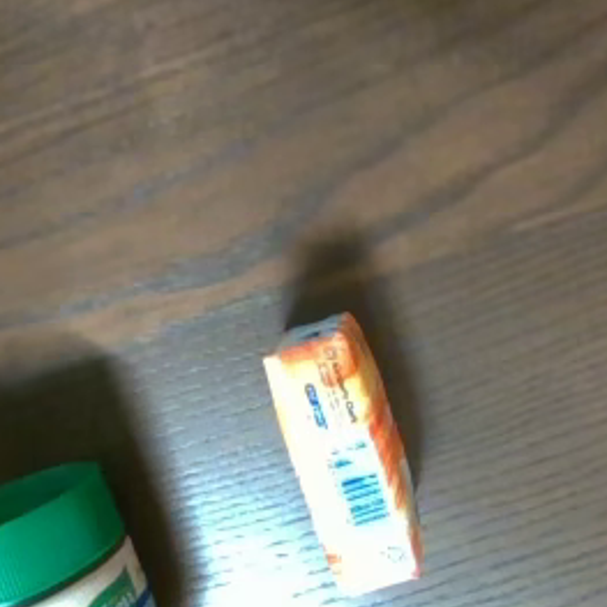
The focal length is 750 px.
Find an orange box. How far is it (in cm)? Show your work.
Location: (340, 432)
Edges: (296, 473), (399, 438)
Apparent span = √((399 − 296)² + (473 − 438)²) = 109 px
Real span ≈ 3.2 cm
Depth = focal length × real span / apparent span = 750 × 3.2 / 109 = 22.0 cm
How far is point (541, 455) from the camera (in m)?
0.26
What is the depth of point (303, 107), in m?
0.25
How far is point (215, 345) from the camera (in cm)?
26.1
